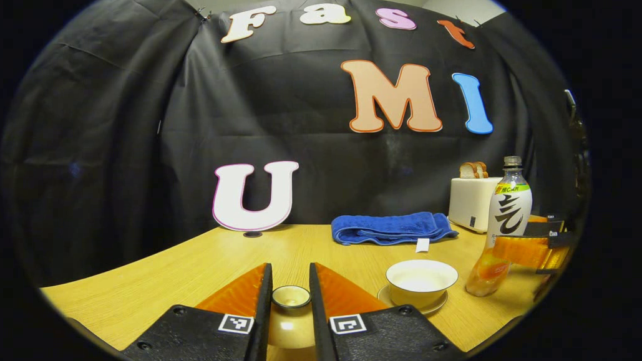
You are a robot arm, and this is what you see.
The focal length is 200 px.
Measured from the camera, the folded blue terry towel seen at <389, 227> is 52.6 cm away.
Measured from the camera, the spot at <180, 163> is 56.5 cm away.
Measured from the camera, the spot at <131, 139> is 40.2 cm away.
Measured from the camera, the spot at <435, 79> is 62.9 cm away.
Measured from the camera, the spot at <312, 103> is 68.1 cm away.
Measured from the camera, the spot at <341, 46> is 65.7 cm away.
